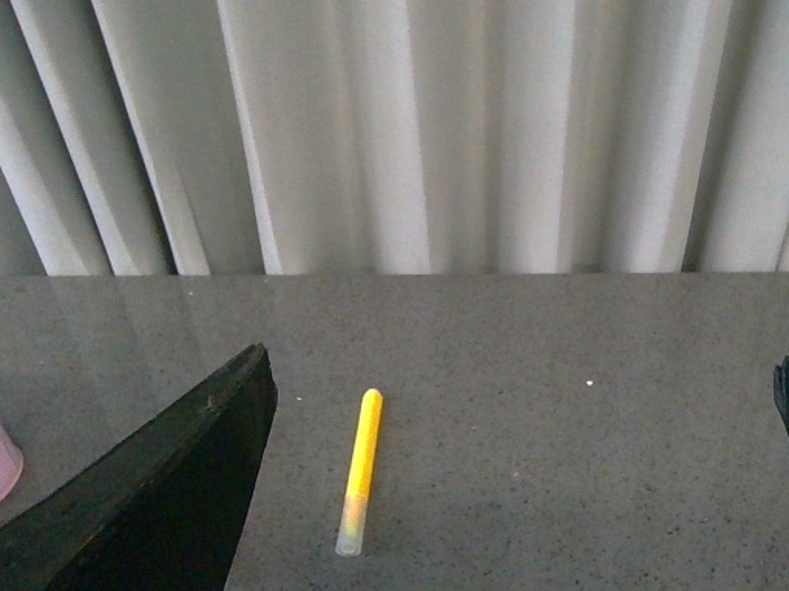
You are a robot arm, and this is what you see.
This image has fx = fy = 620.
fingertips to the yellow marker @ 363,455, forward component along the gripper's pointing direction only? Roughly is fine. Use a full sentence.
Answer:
The yellow marker @ 363,455 lies ahead of the gripper tips, along the gripper axis, by 0.22 m.
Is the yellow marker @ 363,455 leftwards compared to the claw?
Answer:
yes
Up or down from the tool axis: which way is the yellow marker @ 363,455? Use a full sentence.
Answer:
For pointing at the yellow marker @ 363,455, the required vertical shift in gripper coordinates is down.
